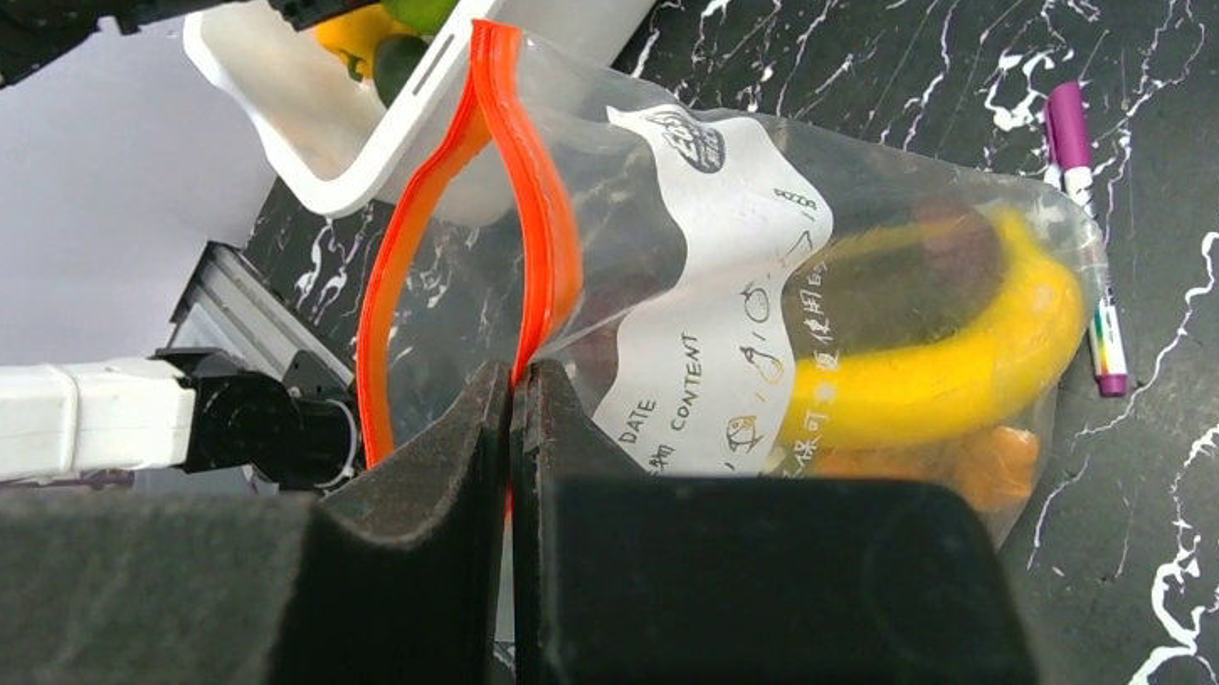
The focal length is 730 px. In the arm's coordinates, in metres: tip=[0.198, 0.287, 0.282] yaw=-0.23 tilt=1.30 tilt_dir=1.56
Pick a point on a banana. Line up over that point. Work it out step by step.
Banana: pixel (950, 364)
Where the gripper would land: (856, 471)
Gap right in the image ≈ 0.062 m
Gap up in the image ≈ 0.022 m
Image right, in the arm's axes = (cos(yaw), sin(yaw)) = (cos(-0.23), sin(-0.23)) = (0.974, -0.228)
Image up, in the arm's axes = (-sin(yaw), cos(yaw)) = (0.228, 0.974)
Move = gap right * image right + gap up * image up = 0.062 * (0.974, -0.228) + 0.022 * (0.228, 0.974) = (0.065, 0.007) m
Target = tip + move = (0.198, 0.287) + (0.065, 0.007) = (0.263, 0.294) m
Distance to move = sqrt(0.065^2 + 0.007^2) = 0.065 m
Already lined up (within 0.02 m)? 0.065 >= 0.02, so no
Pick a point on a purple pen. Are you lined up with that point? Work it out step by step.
Purple pen: pixel (1081, 192)
Where the gripper would land: (856, 471)
Gap right in the image ≈ 0.115 m
Gap up in the image ≈ 0.111 m
Image right, in the arm's axes = (cos(yaw), sin(yaw)) = (cos(-0.23), sin(-0.23)) = (0.974, -0.228)
Image up, in the arm's axes = (-sin(yaw), cos(yaw)) = (0.228, 0.974)
Move = gap right * image right + gap up * image up = 0.115 * (0.974, -0.228) + 0.111 * (0.228, 0.974) = (0.137, 0.082) m
Target = tip + move = (0.198, 0.287) + (0.137, 0.082) = (0.335, 0.369) m
Distance to move = sqrt(0.137^2 + 0.082^2) = 0.160 m
Lined up (within 0.02 m)? 0.160 >= 0.02, so no
